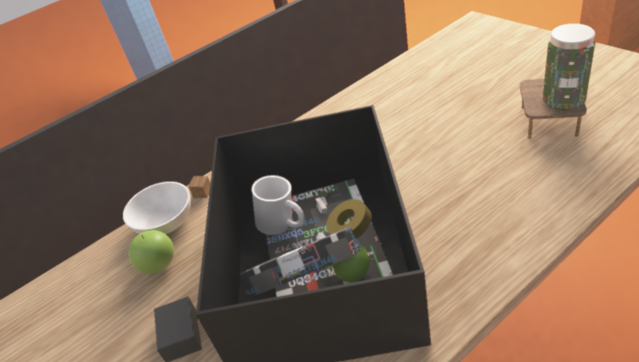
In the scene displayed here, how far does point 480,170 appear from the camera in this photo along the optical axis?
1045 mm

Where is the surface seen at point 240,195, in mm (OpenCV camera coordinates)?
(-161, 29, 1088)

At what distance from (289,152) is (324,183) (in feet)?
0.350

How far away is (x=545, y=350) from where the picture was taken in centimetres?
148.1

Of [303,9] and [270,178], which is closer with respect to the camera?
[270,178]

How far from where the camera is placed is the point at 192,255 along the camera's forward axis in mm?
1016

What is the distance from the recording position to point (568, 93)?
1007mm

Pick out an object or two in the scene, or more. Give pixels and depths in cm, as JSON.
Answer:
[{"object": "cube", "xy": [199, 186], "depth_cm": 111.9}, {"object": "jar", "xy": [568, 66], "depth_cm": 97.1}, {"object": "box", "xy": [300, 262], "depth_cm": 77.2}, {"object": "mug", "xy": [274, 211], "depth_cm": 89.4}]

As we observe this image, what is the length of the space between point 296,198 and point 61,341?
0.479 metres

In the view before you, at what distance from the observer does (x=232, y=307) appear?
27.14 inches

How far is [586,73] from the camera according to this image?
0.983 meters

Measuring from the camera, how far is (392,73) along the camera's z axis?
1382 millimetres

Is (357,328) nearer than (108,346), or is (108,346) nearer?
(357,328)

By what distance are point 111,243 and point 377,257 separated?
0.565 metres

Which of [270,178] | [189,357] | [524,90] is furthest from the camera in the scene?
[524,90]

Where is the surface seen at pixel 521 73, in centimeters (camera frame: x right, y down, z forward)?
(47.9, -25.4, 126.9)

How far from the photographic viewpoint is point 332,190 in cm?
99.9

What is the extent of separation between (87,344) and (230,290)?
0.883 feet
